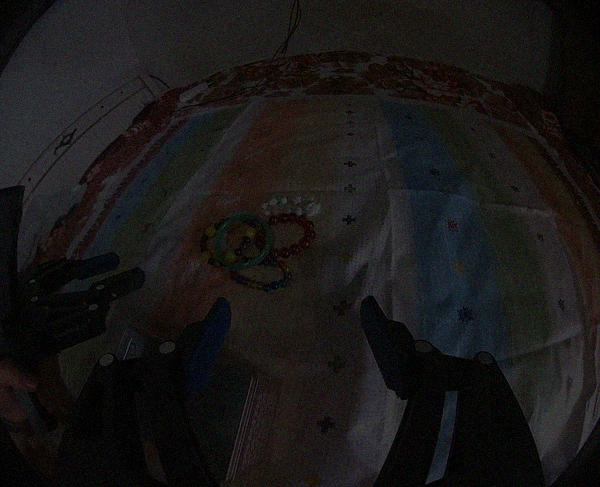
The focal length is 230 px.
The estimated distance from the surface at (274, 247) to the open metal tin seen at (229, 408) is 20 cm.
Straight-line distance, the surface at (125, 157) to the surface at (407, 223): 84 cm.
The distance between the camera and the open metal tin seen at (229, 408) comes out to 11 cm.
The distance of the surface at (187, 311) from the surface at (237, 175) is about 25 cm.
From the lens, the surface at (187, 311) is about 24 cm away.
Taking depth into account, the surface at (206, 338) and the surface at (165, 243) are 28 cm apart.
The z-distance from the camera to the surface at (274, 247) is 28 cm.
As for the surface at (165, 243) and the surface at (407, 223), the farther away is the surface at (165, 243).
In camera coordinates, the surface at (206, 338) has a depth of 8 cm.
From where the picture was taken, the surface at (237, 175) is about 39 cm away.
